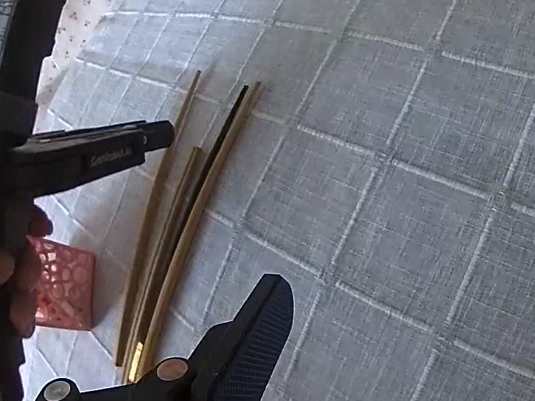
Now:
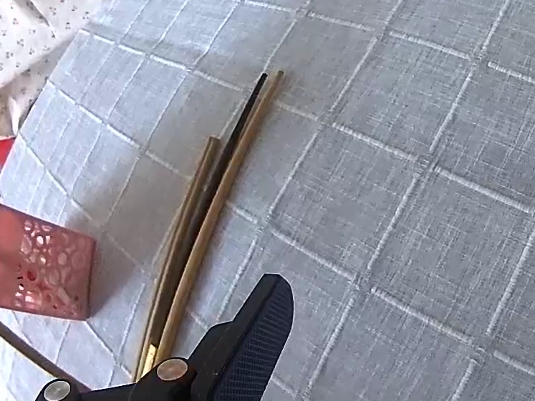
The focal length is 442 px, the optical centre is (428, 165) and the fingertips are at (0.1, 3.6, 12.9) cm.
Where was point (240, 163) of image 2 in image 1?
[219, 171]
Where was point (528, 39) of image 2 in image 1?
[482, 24]
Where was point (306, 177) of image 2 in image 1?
[274, 180]
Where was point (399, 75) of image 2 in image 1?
[358, 73]
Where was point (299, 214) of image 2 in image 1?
[269, 215]
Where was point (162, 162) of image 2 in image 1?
[150, 176]
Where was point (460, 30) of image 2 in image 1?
[415, 23]
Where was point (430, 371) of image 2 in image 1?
[394, 361]
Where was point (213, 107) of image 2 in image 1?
[193, 120]
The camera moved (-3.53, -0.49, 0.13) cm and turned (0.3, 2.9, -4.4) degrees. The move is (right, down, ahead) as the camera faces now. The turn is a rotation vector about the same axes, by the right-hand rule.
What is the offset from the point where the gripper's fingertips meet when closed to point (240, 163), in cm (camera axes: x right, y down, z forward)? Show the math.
Same point in image 1: (219, 171)
Lens distortion: too large to triangulate
Depth ≈ 26.4 cm
Right of the camera ≈ -12.0 cm
Down from the camera ≈ -0.1 cm
Offset = (right, down, depth) - fingertips = (-12.0, -0.1, 26.4) - (0.1, 3.6, 12.9) = (-12.1, -3.7, 13.5) cm
Would the fingertips close on that exact spot? no
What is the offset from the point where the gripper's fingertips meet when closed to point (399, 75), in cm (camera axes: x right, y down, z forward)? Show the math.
Same point in image 1: (358, 73)
Lens distortion: small
With the camera's turn undone = (358, 73) rotated by (-0.3, -2.9, 4.4) degrees = (342, 69)
Disparity in x = 342 - 399 = -57 px
Pixels from centre = 342 - 428 = -86 px
Depth = (focal length × move right - pixels from centre × move ahead) / disparity = (442 × (-3.53) - (-86) × 0.13) / (-57) = (-1560.26 - (-11.18)) / (-57) = -1549.08 / (-57) = 27.2 cm
Right of the camera = (x - centre x) × depth / focal length = (399 - 428) × 27.2 / 442 = -1.8 cm
Down from the camera = (y - centre y) × depth / focal length = (75 - 165) × 27.2 / 442 = -5.5 cm
Offset = (right, down, depth) - fingertips = (-1.8, -5.5, 27.2) - (0.1, 3.6, 12.9) = (-1.9, -9.1, 14.3) cm
Would the fingertips close on that exact spot? no
